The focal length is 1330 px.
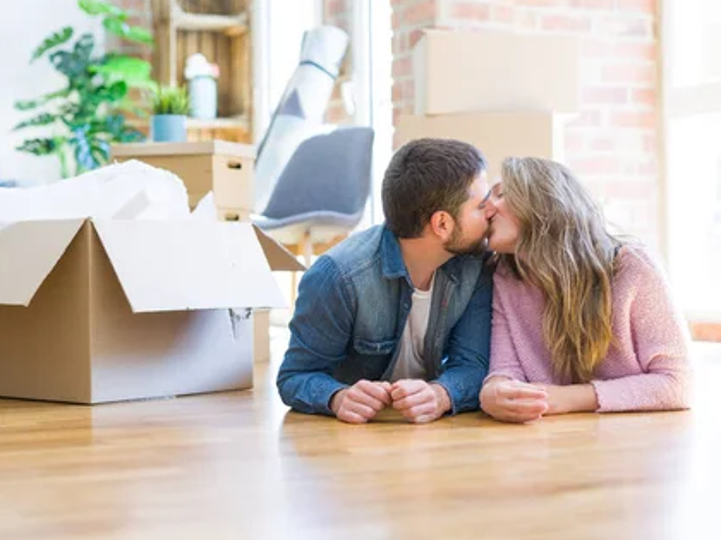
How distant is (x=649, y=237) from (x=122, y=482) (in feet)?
12.5

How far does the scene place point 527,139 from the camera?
13.3 feet

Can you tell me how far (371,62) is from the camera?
607 centimetres

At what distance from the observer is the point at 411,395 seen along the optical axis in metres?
2.40

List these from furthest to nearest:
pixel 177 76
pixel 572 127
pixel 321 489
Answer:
pixel 177 76 → pixel 572 127 → pixel 321 489

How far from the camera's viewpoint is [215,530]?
1.49 metres

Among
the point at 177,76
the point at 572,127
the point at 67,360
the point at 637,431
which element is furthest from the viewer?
the point at 177,76

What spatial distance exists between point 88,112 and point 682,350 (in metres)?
4.71

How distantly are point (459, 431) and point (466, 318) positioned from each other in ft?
1.16

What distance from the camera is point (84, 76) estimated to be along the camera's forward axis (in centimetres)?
679

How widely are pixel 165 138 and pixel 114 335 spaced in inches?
107

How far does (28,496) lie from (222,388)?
4.60 ft

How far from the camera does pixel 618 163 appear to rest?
17.2 ft

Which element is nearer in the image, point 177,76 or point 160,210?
point 160,210

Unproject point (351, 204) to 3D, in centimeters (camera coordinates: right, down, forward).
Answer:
(-4, -27, 544)

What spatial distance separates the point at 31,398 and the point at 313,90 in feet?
10.9

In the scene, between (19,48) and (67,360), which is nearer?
(67,360)

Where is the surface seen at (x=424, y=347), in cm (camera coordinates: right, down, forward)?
(13, 15, 262)

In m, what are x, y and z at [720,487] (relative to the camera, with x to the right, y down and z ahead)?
(0.47, 0.28, 1.73)

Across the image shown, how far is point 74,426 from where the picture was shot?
2.50 metres

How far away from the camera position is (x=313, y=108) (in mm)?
6067

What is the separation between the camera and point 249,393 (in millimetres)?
3077

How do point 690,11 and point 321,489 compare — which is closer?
point 321,489
